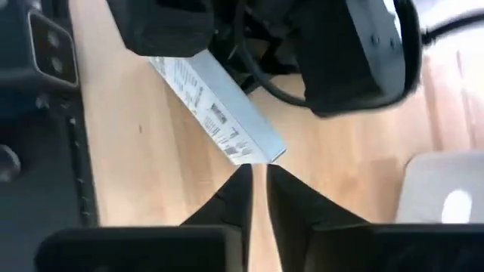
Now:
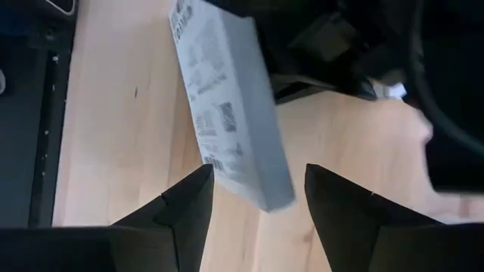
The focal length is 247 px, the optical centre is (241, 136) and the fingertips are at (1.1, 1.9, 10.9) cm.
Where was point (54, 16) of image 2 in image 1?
[64, 90]
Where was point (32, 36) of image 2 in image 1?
[50, 109]
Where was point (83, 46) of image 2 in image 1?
[91, 107]
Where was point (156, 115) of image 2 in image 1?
[161, 141]
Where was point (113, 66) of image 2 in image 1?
[117, 114]
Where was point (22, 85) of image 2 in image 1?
[43, 152]
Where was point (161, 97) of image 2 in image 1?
[160, 126]
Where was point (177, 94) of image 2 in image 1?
[172, 119]
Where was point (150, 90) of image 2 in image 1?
[150, 123]
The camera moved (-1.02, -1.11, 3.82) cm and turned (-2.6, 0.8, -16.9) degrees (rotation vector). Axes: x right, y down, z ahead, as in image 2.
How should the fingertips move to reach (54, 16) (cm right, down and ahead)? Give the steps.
Match in image 1: (64, 90)
Lens distortion: small
With the camera's turn undone = (64, 90) rotated by (2.6, -0.8, 16.9) degrees = (79, 27)
Shift in x = 79 - 54 = 25 px
Pixels from centre = 79 - 241 = -162 px
Depth = (focal length · move right - pixels from centre · move ahead) / shift = (247 · (-1.02) - (-162) · 3.82) / 25 = (-251.94 - (-618.84)) / 25 = 366.9 / 25 = 14.7 cm
Right of the camera ≈ -11.3 cm
Down from the camera ≈ -7.3 cm
From the fingertips = (right, down, depth) - fingertips = (-11.3, -7.3, 14.7) - (1.1, 1.9, 10.9) = (-12.4, -9.2, 3.8) cm
If I closed now, would that point be between the fingertips? no
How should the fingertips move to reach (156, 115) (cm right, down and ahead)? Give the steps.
Match in image 1: (161, 141)
Lens distortion: small
With the camera's turn undone = (161, 141) rotated by (2.6, -0.8, 16.9) degrees = (161, 106)
Shift in y = 106 - 115 = -9 px, too small to triangulate
Estimated depth ≈ 16.7 cm
Right of the camera = (x - centre x) · depth / focal length = (156 - 241) · 16.7 / 247 = -5.7 cm
Down from the camera = (y - centre y) · depth / focal length = (115 - 136) · 16.7 / 247 = -1.4 cm
From the fingertips = (right, down, depth) - fingertips = (-5.7, -1.4, 16.7) - (1.1, 1.9, 10.9) = (-6.8, -3.3, 5.8) cm
If I closed now, would that point be between the fingertips? no
